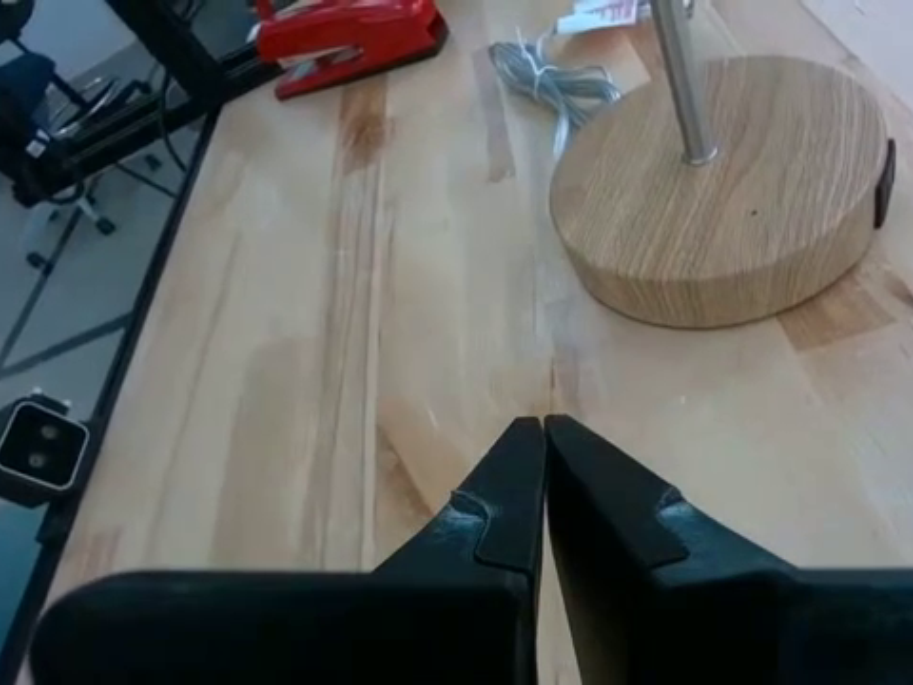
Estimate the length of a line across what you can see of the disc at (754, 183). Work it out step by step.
Physical span ~ 13.1 cm
Edges: (563, 247), (890, 138)
Apparent span = sqrt((890 - 563)**2 + (247 - 138)**2) = 345 px
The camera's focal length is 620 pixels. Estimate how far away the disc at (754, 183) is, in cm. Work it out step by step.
Distance = focal length * physical span / apparent span = 620 * 13.1 / 345 = 23.5 cm
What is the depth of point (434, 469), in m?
0.272
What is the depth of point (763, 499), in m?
0.210
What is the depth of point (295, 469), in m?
0.306
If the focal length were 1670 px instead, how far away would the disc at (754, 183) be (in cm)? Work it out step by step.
Distance = focal length * physical span / apparent span = 1670 * 13.1 / 345 = 63.4 cm
